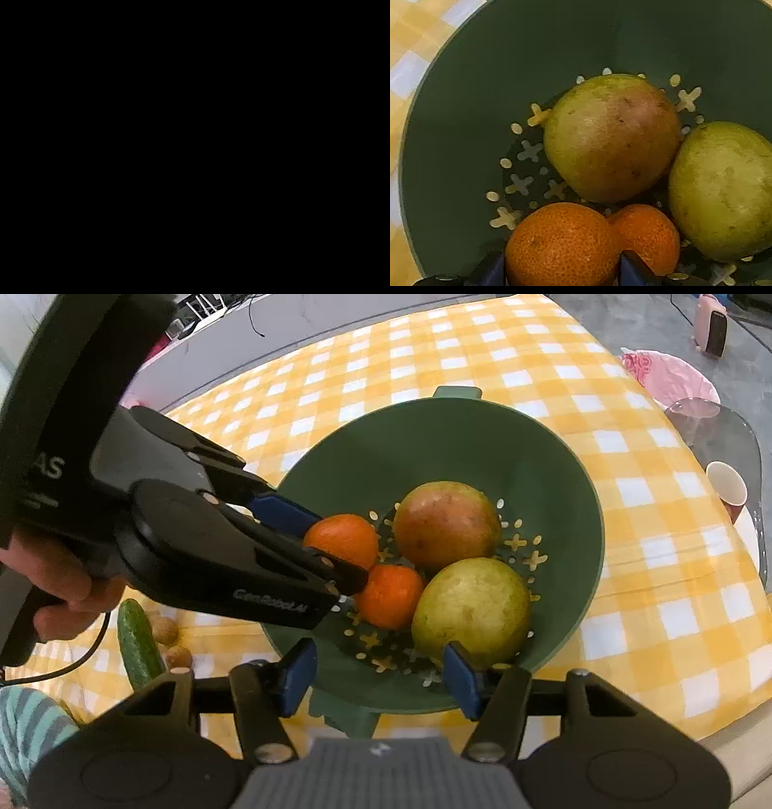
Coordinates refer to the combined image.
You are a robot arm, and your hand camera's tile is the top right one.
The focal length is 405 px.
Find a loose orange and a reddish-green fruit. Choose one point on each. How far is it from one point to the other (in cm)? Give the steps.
Loose orange: pixel (645, 237), depth ≈ 17.5 cm
Reddish-green fruit: pixel (611, 137), depth ≈ 17.7 cm
Gap in the image plane ≈ 4.7 cm
Depth gap = 17.7 - 17.5 = 0.2 cm
Straight-line distance = √(gap in the image plane² + depth gap²) = √(4.7² + 0.2²) = 4.7 cm
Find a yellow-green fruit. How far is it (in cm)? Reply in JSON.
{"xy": [729, 191], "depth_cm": 16.5}
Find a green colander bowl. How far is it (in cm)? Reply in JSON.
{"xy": [618, 20], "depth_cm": 20.6}
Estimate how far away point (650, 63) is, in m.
0.232
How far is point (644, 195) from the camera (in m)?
0.208
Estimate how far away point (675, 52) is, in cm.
22.1
